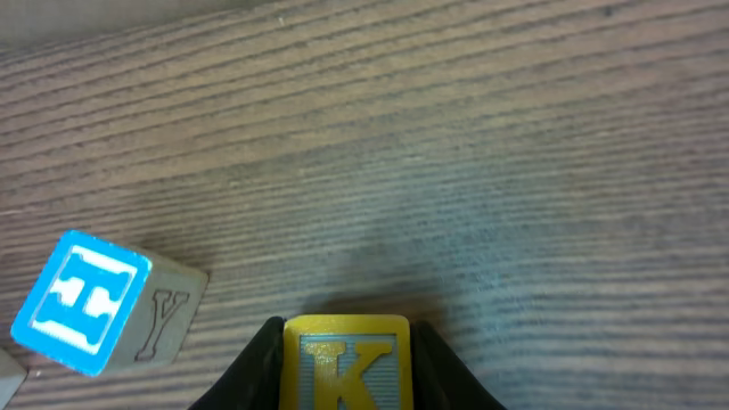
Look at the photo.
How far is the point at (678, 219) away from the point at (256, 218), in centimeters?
13.5 centimeters.
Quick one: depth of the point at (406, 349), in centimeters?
8.0 centimeters.
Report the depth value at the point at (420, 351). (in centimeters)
8.0 centimeters.
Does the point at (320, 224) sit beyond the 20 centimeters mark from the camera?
No.
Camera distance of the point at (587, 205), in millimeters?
117 millimeters.
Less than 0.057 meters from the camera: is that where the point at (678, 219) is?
No.
